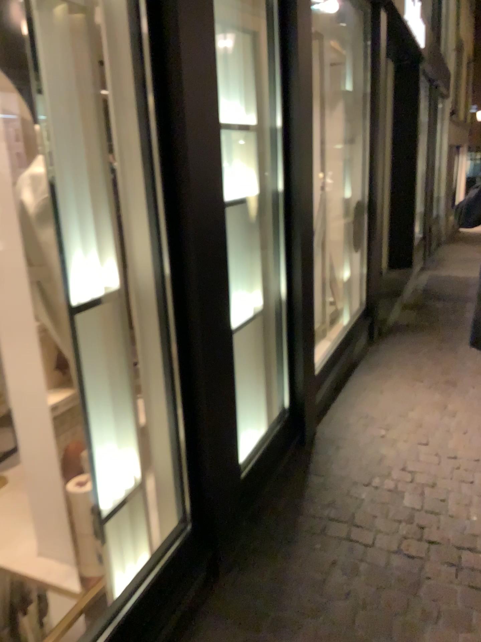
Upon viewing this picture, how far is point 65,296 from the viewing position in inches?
62.2

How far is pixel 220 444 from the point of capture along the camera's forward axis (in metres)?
1.82

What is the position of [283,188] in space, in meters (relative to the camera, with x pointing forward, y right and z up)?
(2.45, 0.20, 0.57)

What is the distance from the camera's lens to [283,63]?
2.33 meters

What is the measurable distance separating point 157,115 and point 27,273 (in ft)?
2.92

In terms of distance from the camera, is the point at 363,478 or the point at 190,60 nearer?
the point at 190,60

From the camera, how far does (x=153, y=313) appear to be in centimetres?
167

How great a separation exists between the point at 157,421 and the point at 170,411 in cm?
7

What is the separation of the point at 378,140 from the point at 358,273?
1.19m

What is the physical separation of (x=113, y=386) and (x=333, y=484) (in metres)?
1.25

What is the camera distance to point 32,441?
204 cm

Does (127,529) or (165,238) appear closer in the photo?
(165,238)

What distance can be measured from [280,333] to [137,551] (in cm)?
116

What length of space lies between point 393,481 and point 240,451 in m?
0.72

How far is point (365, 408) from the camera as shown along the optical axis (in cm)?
329

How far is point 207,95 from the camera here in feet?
5.14

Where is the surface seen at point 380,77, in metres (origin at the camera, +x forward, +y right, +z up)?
(4.43, 1.16, 1.94)

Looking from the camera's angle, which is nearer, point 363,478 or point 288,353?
point 363,478

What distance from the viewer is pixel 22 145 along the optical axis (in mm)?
1820

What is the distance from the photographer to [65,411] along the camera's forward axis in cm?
212

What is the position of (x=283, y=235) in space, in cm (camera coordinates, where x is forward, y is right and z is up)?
(253, 21, 37)

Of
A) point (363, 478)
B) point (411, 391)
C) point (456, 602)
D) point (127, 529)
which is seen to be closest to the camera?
point (456, 602)

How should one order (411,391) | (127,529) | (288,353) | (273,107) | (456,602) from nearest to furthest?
(456,602)
(127,529)
(273,107)
(288,353)
(411,391)
